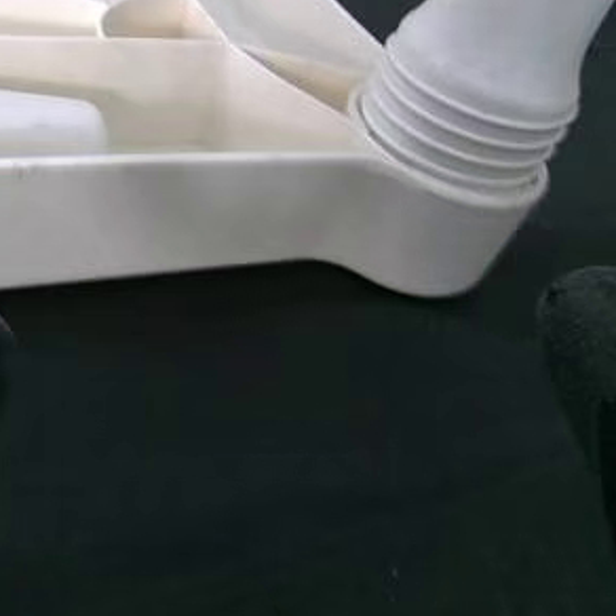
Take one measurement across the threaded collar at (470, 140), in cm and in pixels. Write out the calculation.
Real size ≈ 5.0 cm
Endpoints: (356, 98), (544, 167)
Apparent size = √((544 - 356)² + (167 - 98)²) = 200 px
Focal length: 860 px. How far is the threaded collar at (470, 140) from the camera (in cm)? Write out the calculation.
Distance from the camera = focal length · real size / apparent size = 860 · 5.0 / 200 = 21.5 cm
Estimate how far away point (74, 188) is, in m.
0.182
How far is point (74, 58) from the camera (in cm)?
21.4
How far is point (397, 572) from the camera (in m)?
0.172
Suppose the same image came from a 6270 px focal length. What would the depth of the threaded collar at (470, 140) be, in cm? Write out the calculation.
Distance from the camera = focal length · real size / apparent size = 6270 · 5.0 / 200 = 156.8 cm
